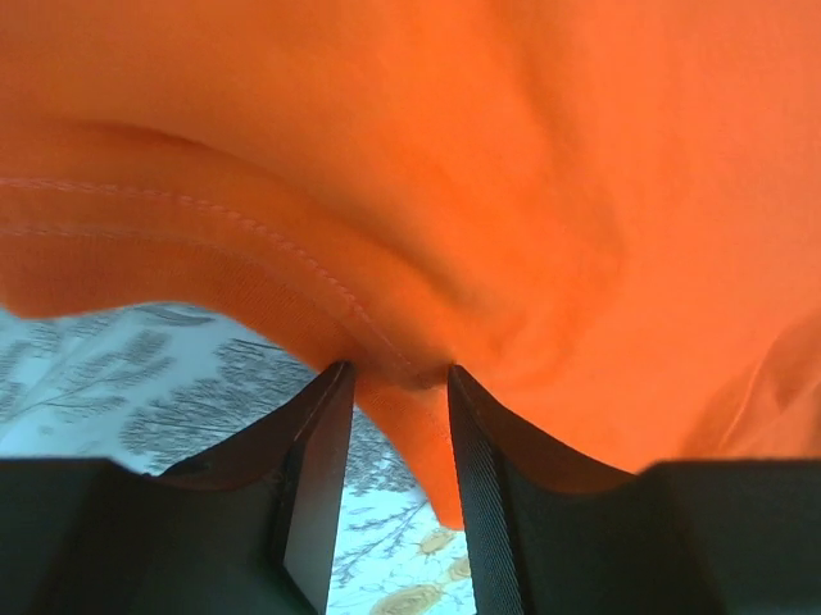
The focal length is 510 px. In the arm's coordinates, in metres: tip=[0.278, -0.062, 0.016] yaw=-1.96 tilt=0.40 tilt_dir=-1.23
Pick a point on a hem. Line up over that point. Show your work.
Hem: at (395, 372)
Where the gripper would land: (394, 369)
Offset right in the image ~ 0.001 m
Offset up in the image ~ -0.002 m
Image right, in the arm's axes = (cos(yaw), sin(yaw)) = (cos(-1.96), sin(-1.96)) = (-0.379, -0.925)
Image up, in the arm's axes = (-sin(yaw), cos(yaw)) = (0.925, -0.379)
Move = offset right * image right + offset up * image up = 0.001 * (-0.379, -0.925) + (-0.002) * (0.925, -0.379) = (-0.002, 0.000) m
Target = tip + move = (0.278, -0.062) + (-0.002, 0.000) = (0.276, -0.062) m
Length of the move = sqrt((-0.002)**2 + 0.000**2) = 0.002 m
Already lined up (within 0.02 m)? 0.002 < 0.02, so yes
